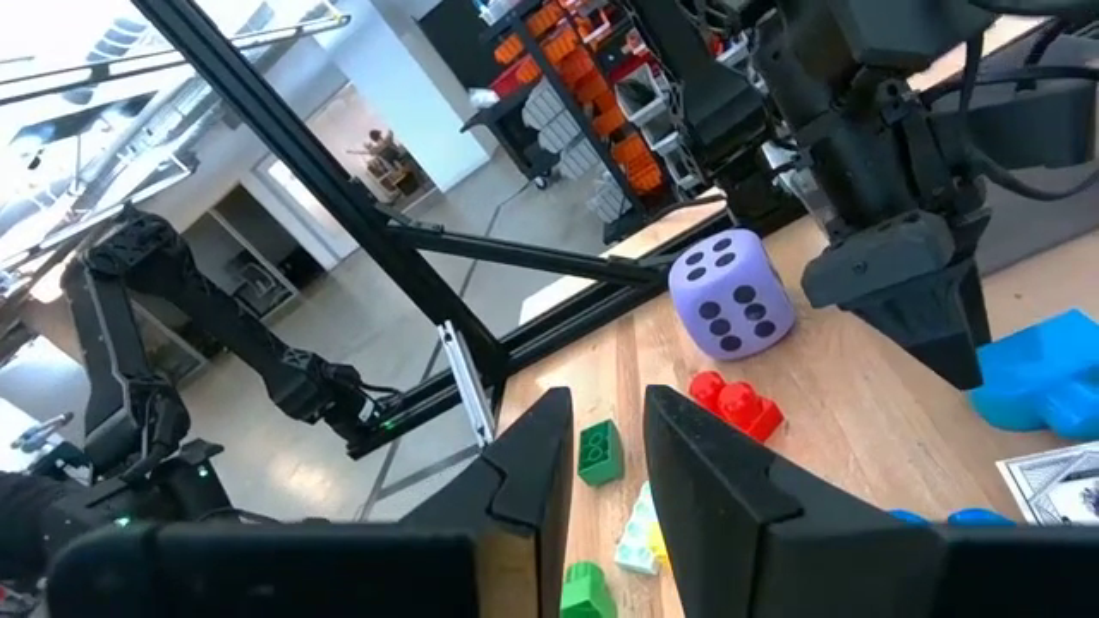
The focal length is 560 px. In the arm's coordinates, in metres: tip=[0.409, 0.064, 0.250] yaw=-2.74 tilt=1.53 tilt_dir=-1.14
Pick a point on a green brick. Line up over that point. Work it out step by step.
Green brick: pixel (601, 466)
Spot straight below the gripper: below the image
Gap right in the image ≈ -0.112 m
Gap up in the image ≈ 0.263 m
Image right, in the arm's axes = (cos(yaw), sin(yaw)) = (cos(-2.74), sin(-2.74)) = (-0.920, -0.391)
Image up, in the arm's axes = (-sin(yaw), cos(yaw)) = (0.391, -0.920)
Move = gap right * image right + gap up * image up = -0.112 * (-0.920, -0.391) + 0.263 * (0.391, -0.920) = (0.206, -0.198) m
Target = tip + move = (0.409, 0.064) + (0.206, -0.198) = (0.615, -0.134) m
Length of the move = sqrt(0.206^2 + (-0.198)^2) = 0.286 m
Already lined up (within 0.02 m)? 0.286 >= 0.02, so no
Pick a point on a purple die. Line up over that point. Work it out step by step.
Purple die: pixel (730, 299)
Spot straight below the gripper: below the image
Gap right in the image ≈ 0.042 m
Gap up in the image ≈ 0.304 m
Image right, in the arm's axes = (cos(yaw), sin(yaw)) = (cos(-2.74), sin(-2.74)) = (-0.920, -0.391)
Image up, in the arm's axes = (-sin(yaw), cos(yaw)) = (0.391, -0.920)
Move = gap right * image right + gap up * image up = 0.042 * (-0.920, -0.391) + 0.304 * (0.391, -0.920) = (0.080, -0.296) m
Target = tip + move = (0.409, 0.064) + (0.080, -0.296) = (0.489, -0.232) m
Length of the move = sqrt(0.080^2 + (-0.296)^2) = 0.307 m
Already lined up (within 0.02 m)? 0.307 >= 0.02, so no
